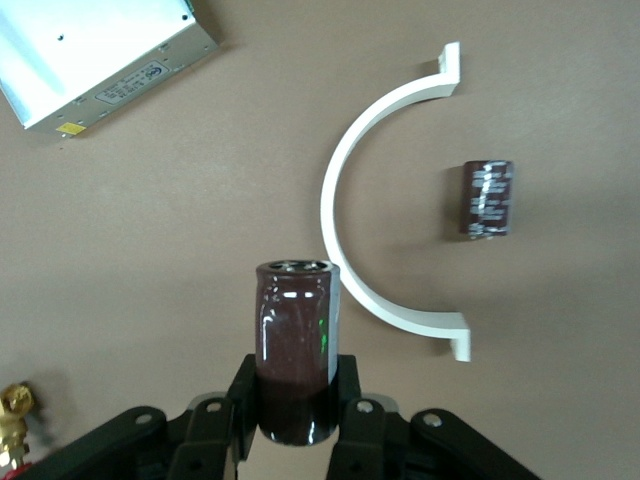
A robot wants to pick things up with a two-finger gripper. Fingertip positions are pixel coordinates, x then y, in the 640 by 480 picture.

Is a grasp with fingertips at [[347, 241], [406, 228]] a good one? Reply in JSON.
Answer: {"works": false, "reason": "misses"}

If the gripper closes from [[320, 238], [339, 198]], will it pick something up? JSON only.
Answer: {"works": false, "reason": "finger_hits_object"}

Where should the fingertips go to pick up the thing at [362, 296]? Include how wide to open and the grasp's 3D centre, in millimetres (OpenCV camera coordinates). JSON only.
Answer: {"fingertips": [[307, 220], [352, 216]], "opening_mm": 30, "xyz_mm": [5, -18, 266]}

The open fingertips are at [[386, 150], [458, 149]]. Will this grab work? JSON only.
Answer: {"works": false, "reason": "misses"}

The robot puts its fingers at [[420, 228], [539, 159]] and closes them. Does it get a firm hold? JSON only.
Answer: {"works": true}

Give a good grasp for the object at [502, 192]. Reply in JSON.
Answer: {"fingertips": [[443, 198], [515, 200]]}

